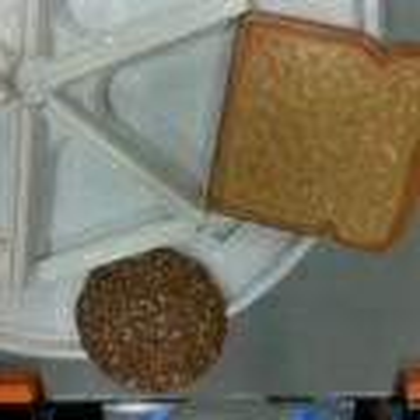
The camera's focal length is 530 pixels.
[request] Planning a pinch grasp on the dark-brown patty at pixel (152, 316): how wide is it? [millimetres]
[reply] 71 millimetres
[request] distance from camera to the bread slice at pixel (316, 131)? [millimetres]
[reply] 206 millimetres
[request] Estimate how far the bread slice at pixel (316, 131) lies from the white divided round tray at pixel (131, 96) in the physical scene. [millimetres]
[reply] 78 millimetres
